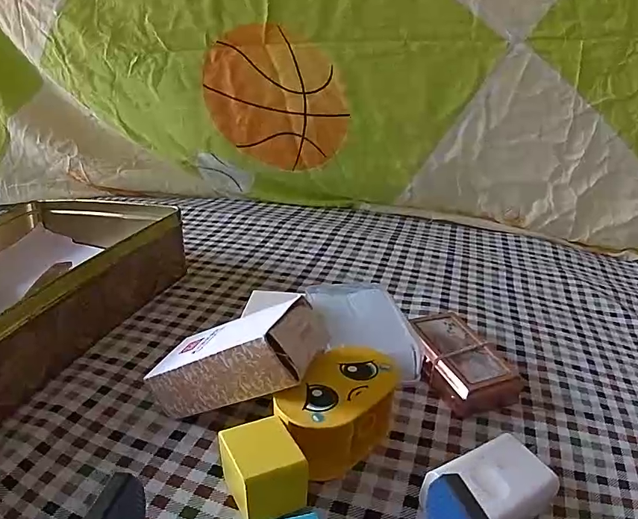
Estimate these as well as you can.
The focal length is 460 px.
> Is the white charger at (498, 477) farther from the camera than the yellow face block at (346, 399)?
No
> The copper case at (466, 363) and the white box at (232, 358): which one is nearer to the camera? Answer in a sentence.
Checking the copper case at (466, 363) against the white box at (232, 358), the one with less depth is the white box.
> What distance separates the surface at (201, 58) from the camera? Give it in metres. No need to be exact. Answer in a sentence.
The estimated depth of the surface at (201, 58) from the camera is 0.45 m.
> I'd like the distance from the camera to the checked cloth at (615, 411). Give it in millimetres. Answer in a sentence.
From the lens, the checked cloth at (615, 411) is about 219 mm away.
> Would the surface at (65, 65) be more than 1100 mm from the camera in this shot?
No
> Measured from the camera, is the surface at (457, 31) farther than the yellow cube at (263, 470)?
Yes
